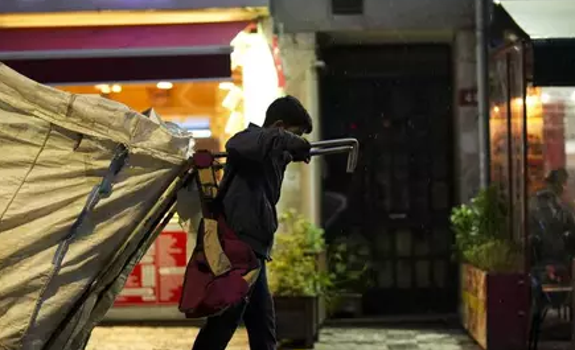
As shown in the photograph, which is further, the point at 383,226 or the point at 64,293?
the point at 383,226

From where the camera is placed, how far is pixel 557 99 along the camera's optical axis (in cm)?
1093

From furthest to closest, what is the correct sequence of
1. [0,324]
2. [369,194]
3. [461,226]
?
[369,194] → [461,226] → [0,324]

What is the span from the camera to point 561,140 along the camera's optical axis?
433 inches

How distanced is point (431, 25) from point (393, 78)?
3.38ft

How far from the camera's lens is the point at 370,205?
12605 mm

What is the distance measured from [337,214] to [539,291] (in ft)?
10.0

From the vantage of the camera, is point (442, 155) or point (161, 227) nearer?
point (161, 227)

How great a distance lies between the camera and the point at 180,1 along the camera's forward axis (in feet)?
35.9

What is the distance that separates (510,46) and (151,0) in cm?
332

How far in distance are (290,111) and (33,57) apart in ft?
13.4

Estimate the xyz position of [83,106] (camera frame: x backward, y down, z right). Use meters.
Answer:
(-6.37, -0.37, -1.11)

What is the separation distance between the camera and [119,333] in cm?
1132

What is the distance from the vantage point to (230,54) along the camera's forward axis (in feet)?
33.2

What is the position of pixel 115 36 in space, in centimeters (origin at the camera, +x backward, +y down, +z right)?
(-1081, -128, -158)

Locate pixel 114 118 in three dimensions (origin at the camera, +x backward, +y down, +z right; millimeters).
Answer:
(-6385, -310, -943)

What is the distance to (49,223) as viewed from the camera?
6189 mm

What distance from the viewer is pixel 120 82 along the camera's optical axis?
1009 centimetres

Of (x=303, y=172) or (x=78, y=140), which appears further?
(x=303, y=172)

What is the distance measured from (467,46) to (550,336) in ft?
10.3

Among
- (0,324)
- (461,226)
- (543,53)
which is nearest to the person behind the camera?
(0,324)

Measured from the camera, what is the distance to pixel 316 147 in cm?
665

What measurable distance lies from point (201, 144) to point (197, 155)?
208 inches
